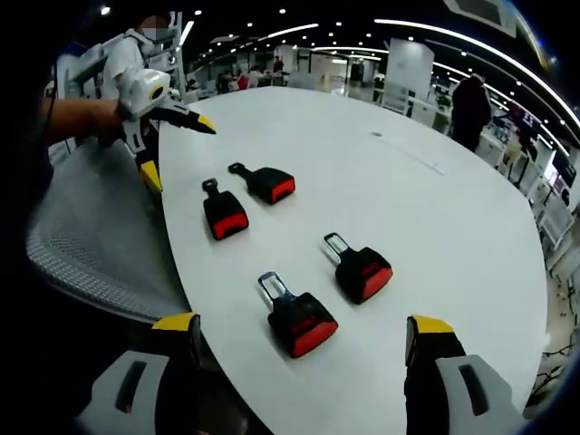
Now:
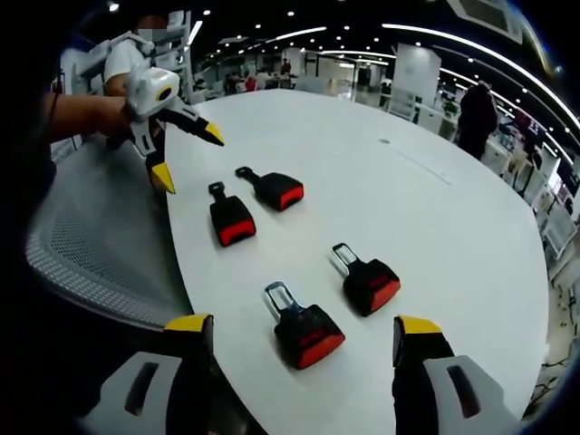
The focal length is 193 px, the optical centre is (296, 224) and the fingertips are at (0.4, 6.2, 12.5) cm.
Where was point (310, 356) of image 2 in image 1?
[303, 344]
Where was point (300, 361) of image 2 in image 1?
[293, 349]
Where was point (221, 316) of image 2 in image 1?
[215, 308]
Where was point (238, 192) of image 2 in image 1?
[231, 187]
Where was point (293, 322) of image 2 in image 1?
[286, 311]
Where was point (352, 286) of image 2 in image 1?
[344, 275]
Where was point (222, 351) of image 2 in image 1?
[217, 342]
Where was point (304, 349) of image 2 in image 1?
[297, 337]
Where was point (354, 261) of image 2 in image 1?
[346, 250]
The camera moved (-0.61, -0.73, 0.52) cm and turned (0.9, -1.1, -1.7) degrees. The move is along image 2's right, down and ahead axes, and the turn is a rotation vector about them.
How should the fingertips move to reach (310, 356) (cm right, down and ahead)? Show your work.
Match in image 1: (303, 344)
Lens distortion: too large to triangulate
Estimated depth ≈ 13.6 cm
Right of the camera ≈ 1.2 cm
Down from the camera ≈ 11.3 cm
Offset = (right, down, depth) − fingertips = (1.2, 11.3, 13.6) − (0.4, 6.2, 12.5) = (0.8, 5.1, 1.1) cm
Between the fingers? no
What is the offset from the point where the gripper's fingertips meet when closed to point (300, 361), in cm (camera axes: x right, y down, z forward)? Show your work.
Match in image 1: (293, 349)
Lens distortion: too large to triangulate
Estimated depth ≈ 13.4 cm
Right of the camera ≈ 0.4 cm
Down from the camera ≈ 11.6 cm
Offset = (right, down, depth) − fingertips = (0.4, 11.6, 13.4) − (0.4, 6.2, 12.5) = (0.0, 5.4, 0.9) cm
Between the fingers? no
